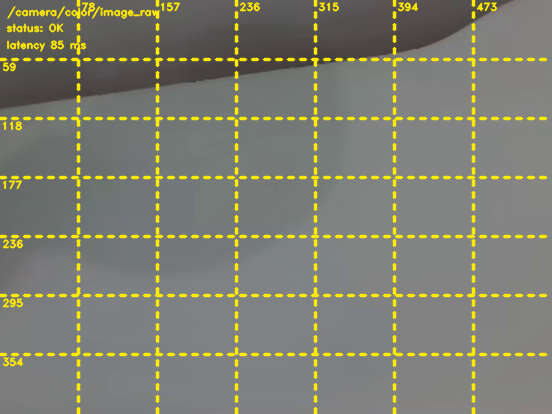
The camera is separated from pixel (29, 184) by 49.4 cm.
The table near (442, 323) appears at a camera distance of 35.3 cm.
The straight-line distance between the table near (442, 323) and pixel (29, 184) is 24.6 cm.
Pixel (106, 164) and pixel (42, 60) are 9.7 cm apart.
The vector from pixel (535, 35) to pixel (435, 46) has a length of 4.5 cm.
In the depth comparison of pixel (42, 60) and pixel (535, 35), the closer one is pixel (535, 35).
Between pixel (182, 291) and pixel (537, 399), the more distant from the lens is pixel (182, 291).
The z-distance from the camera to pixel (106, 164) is 47.9 cm.
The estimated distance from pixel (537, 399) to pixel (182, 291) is 15.7 cm.
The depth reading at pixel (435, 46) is 43.7 cm.
